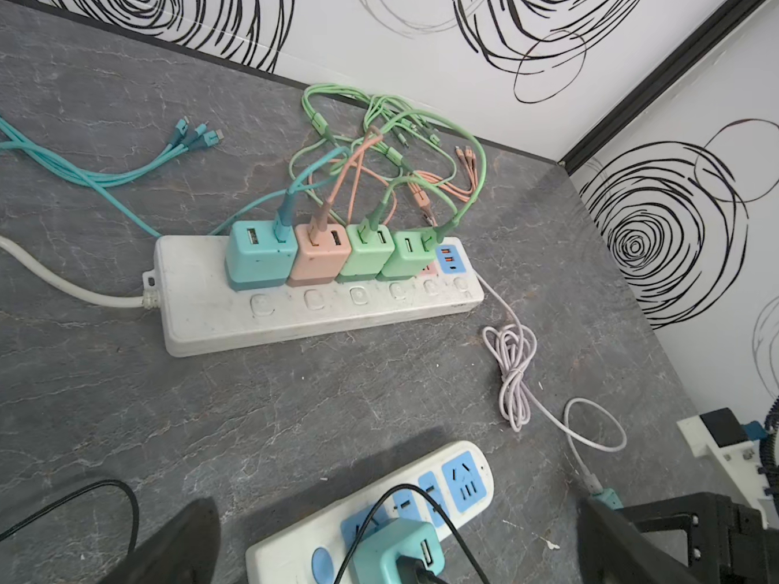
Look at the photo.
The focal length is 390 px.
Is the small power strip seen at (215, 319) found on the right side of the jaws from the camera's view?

no

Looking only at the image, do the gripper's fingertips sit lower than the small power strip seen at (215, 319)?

Yes.

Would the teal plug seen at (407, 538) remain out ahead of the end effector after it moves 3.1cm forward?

yes

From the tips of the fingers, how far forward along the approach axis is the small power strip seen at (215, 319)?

I'd say 16.6cm.

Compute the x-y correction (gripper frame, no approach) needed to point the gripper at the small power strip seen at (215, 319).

Move the gripper 12.5cm to the left and 4.6cm down.

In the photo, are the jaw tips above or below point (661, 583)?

The jaw tips appear above point (661, 583) in the photo.

